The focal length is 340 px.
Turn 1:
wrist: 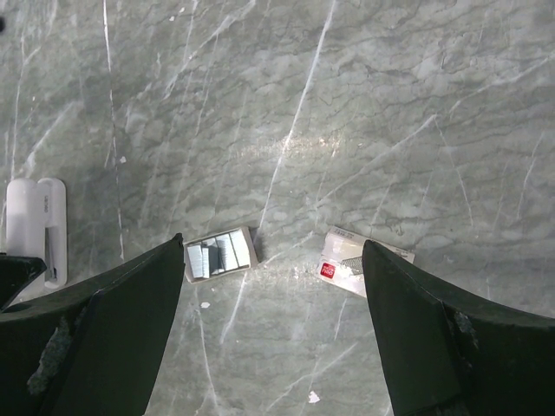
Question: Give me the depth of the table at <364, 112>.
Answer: around 0.218 m

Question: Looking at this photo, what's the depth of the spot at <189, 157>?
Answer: around 0.268 m

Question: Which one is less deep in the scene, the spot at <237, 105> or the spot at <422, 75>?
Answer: the spot at <422, 75>

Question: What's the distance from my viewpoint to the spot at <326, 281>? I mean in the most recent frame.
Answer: around 0.218 m

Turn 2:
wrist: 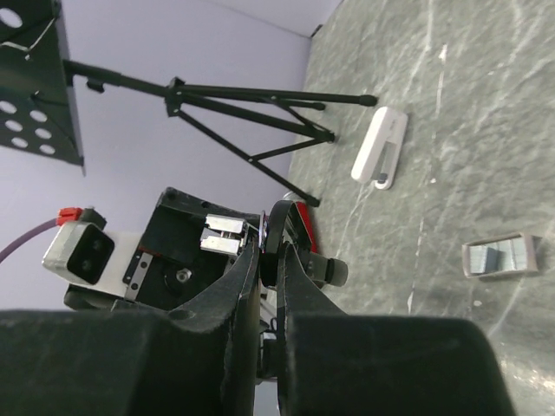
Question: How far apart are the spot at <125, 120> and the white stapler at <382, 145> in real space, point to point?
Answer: around 0.624 m

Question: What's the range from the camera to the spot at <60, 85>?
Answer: around 0.443 m

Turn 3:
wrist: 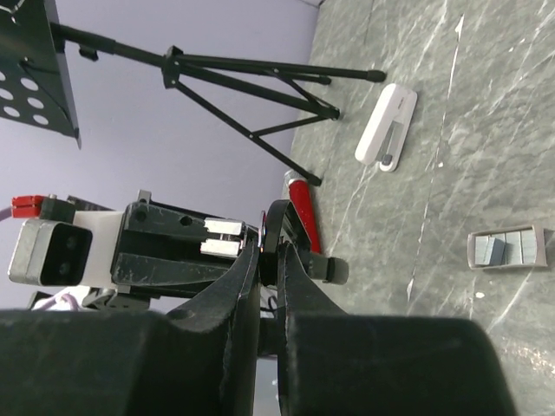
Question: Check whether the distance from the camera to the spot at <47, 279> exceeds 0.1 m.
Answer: yes

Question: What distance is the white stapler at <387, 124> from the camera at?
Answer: around 0.420 m

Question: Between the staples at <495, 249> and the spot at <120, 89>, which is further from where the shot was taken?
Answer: the spot at <120, 89>

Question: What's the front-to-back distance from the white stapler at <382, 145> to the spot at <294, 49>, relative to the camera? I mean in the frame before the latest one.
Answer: around 0.504 m

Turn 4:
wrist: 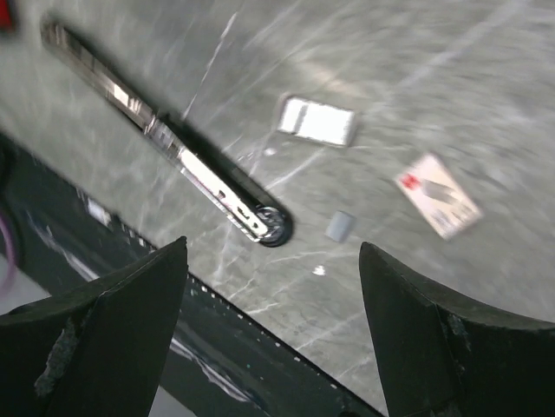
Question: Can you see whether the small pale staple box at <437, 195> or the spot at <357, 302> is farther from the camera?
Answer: the spot at <357, 302>

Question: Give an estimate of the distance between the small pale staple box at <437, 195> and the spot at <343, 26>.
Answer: around 0.146 m

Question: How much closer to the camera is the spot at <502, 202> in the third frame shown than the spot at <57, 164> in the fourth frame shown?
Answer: 0.055 m

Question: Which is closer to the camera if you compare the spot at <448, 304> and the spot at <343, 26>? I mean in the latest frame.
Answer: the spot at <448, 304>

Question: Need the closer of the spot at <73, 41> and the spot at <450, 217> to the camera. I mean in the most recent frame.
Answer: the spot at <450, 217>

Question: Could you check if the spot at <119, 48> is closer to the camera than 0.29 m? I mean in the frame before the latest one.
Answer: no

